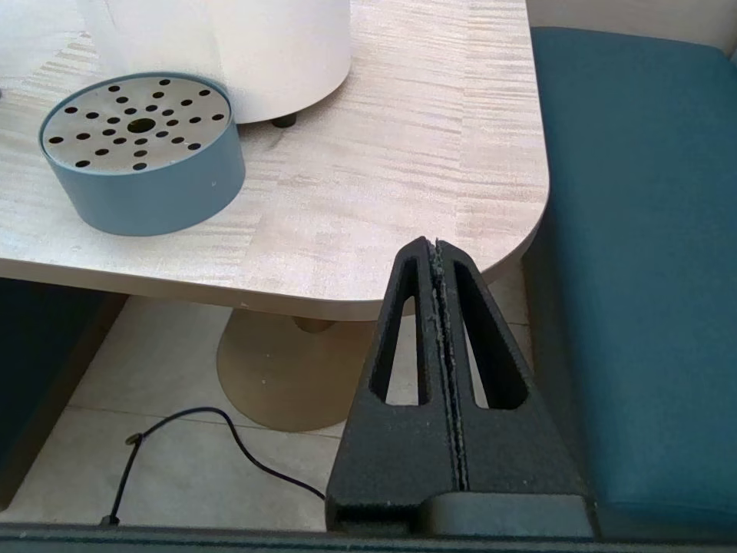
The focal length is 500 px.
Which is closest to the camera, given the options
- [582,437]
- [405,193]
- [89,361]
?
[405,193]

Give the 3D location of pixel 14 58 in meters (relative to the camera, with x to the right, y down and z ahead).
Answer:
(-0.351, -0.216, 0.498)

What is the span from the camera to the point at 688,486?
496mm

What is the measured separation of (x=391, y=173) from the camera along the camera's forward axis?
36.7cm

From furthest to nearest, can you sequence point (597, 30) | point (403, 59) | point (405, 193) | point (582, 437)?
point (597, 30) > point (582, 437) > point (403, 59) > point (405, 193)

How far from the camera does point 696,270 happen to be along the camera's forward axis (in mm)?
674

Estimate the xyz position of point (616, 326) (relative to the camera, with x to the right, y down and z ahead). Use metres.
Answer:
(0.319, 0.063, 0.620)

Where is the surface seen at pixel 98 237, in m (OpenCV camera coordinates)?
(-0.175, -0.025, 0.326)

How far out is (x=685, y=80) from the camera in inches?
39.80

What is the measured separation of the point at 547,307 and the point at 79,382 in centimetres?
92.2

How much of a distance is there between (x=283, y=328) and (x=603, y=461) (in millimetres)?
738

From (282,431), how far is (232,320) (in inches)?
11.70

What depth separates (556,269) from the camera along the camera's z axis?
0.732 metres

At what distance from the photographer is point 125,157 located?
30.1 cm

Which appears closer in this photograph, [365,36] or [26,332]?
[365,36]

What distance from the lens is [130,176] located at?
0.290m

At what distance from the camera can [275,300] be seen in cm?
29.8

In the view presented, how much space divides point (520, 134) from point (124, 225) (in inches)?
12.00

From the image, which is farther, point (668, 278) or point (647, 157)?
point (647, 157)

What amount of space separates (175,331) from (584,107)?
97.4 centimetres

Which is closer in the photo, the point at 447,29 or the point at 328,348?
the point at 447,29

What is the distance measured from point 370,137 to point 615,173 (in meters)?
0.592

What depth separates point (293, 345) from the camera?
3.537ft
